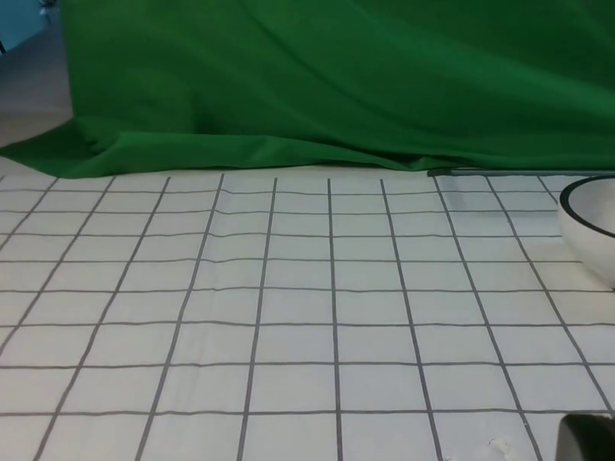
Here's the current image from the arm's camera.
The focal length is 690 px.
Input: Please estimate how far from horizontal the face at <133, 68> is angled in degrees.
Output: 87°
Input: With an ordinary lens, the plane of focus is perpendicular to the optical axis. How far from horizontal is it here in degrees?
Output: 63°
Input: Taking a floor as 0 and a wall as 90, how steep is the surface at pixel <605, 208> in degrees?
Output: 51°
